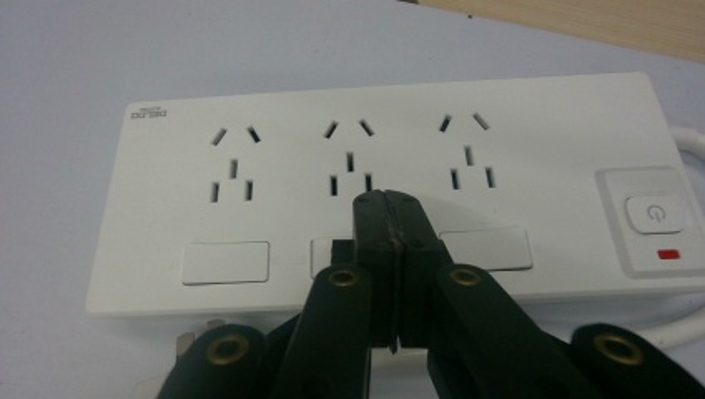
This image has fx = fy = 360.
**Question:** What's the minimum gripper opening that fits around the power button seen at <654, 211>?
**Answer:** 18 millimeters

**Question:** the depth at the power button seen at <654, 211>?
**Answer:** 121 millimeters

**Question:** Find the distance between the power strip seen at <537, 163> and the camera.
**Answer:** 132 millimeters

